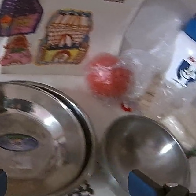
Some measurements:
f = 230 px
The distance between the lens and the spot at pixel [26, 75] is 0.346 meters.
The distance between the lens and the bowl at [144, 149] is 0.280 meters.
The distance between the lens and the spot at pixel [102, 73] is 0.335 meters.
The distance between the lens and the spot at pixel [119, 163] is 0.247 meters.
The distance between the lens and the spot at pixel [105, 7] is 0.326 meters.
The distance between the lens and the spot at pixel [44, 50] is 0.332 meters.
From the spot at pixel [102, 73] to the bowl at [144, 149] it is 0.126 meters.
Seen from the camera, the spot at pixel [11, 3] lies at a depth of 0.258 meters.
